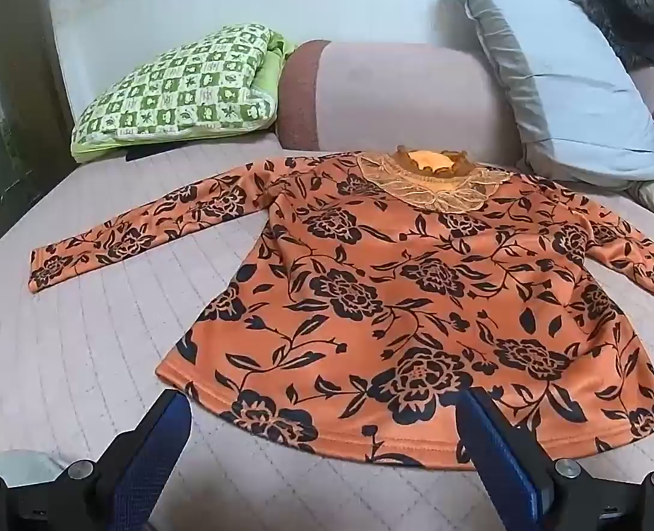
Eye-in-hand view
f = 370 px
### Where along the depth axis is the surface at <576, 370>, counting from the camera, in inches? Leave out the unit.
10.4

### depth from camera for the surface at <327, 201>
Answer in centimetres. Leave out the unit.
51.2

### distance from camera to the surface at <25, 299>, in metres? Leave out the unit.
0.416

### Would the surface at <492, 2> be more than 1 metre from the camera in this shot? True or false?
false

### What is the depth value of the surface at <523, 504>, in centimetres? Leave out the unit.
6.2

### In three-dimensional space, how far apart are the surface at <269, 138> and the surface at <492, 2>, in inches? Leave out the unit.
24.6

